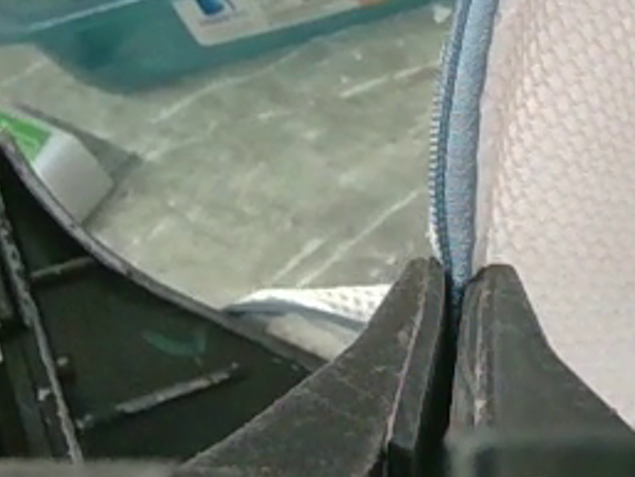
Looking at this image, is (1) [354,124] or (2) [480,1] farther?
(1) [354,124]

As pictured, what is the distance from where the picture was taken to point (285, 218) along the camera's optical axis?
20.35 inches

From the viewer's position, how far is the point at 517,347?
10.6 centimetres

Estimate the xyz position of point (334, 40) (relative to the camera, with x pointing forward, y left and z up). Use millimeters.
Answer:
(568, -10, 105)

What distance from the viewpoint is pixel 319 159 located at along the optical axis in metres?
0.529

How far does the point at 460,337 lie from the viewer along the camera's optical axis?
0.374 ft

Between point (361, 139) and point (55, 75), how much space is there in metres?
0.200

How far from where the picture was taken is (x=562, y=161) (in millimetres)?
154

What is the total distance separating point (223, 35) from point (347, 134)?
84 mm

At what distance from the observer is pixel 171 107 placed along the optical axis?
58.2cm

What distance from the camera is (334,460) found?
8.3 cm

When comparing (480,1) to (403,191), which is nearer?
(480,1)

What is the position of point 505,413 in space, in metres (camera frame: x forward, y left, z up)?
(0.089, -0.016, -0.015)

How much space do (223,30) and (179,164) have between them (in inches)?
2.79

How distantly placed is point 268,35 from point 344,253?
0.133m

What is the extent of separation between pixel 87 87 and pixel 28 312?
35.5 centimetres

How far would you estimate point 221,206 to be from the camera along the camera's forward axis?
53.4cm

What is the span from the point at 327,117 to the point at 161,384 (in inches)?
10.84

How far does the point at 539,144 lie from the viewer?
0.152 metres

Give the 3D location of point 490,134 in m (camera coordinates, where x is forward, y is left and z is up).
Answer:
(0.145, -0.024, 0.014)
